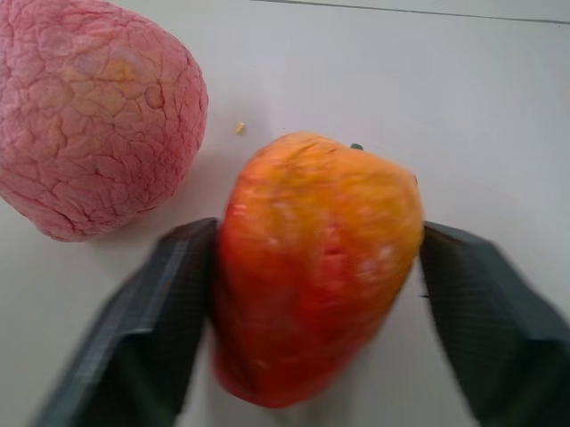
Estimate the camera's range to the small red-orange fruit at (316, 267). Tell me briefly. Roughly 6.8 centimetres from the viewpoint.
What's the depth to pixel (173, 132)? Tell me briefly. Looks like 9.6 centimetres.
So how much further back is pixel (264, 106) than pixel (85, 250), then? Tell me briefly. It's 4.0 centimetres farther away.
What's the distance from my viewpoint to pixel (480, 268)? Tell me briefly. 6.8 centimetres, roughly.
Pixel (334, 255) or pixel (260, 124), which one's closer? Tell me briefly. Pixel (334, 255) is nearer.
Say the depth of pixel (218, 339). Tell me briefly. I'd say 8.0 centimetres.
